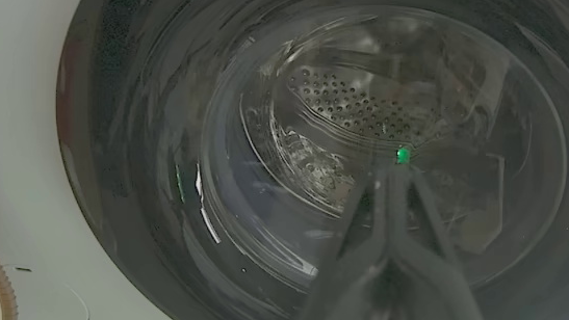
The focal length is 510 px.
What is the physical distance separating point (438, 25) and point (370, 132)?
13.2cm

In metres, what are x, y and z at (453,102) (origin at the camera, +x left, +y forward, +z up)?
(-0.140, 0.411, 0.049)

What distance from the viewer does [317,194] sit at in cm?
51.7

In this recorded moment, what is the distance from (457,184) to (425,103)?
0.088 meters

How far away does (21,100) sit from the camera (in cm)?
47.9

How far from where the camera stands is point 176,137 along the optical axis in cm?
43.4

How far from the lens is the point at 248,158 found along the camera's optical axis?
0.479m

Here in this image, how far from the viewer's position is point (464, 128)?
422mm

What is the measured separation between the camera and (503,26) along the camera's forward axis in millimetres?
322

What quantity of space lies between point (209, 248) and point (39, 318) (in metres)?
0.302

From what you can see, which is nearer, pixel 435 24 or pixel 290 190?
pixel 435 24

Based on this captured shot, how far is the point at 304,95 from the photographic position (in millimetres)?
443

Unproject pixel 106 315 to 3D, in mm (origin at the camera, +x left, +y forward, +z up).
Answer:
(195, 634, -175)

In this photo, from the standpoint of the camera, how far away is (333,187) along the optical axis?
20.03 inches

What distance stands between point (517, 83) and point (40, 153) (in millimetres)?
418

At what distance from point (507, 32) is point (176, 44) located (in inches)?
9.04

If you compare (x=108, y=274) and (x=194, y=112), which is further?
(x=108, y=274)

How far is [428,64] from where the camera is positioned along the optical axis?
392 millimetres

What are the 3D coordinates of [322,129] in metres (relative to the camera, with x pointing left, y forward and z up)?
(-0.036, 0.467, 0.028)

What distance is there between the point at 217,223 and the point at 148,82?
0.147 m
